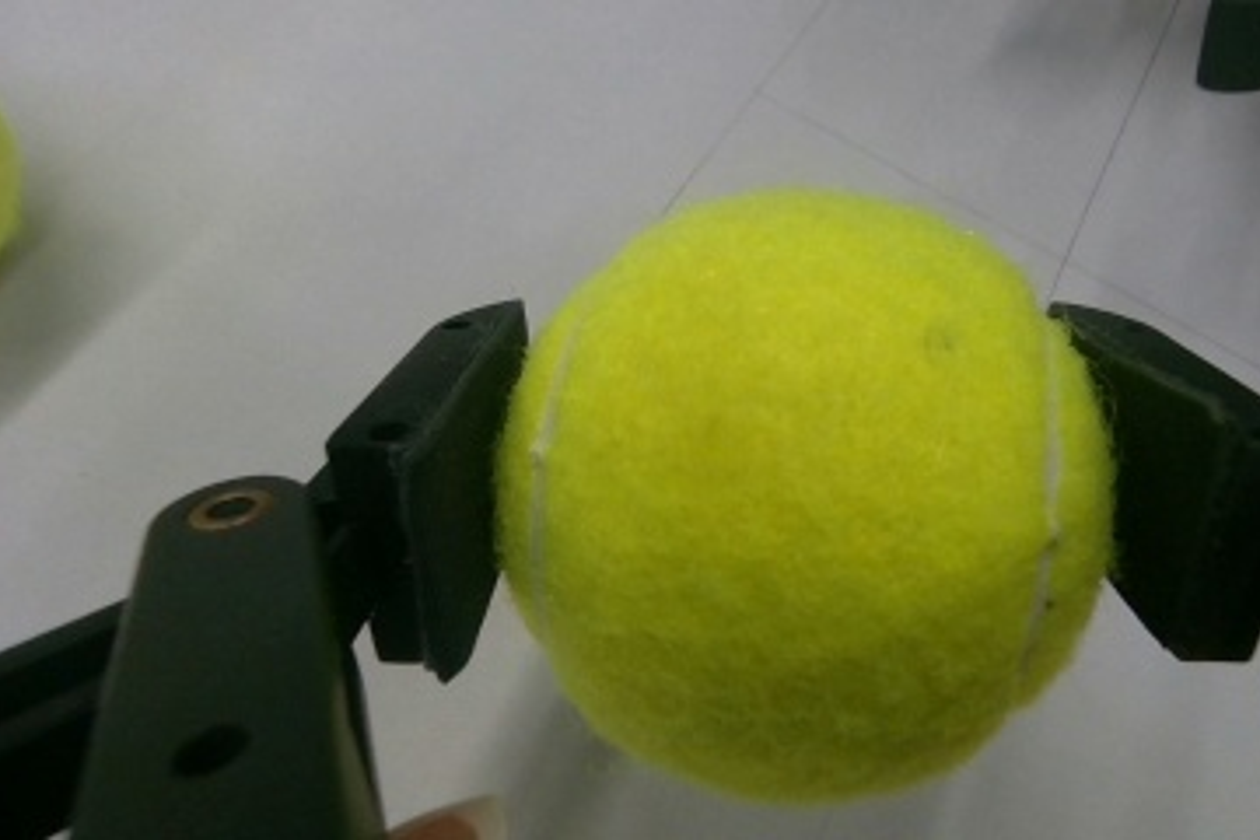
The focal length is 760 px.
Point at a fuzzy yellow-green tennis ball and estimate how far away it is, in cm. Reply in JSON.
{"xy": [803, 460], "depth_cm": 7.2}
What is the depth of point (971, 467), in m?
0.07
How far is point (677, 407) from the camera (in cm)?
7.5
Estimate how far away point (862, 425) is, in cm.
7.3
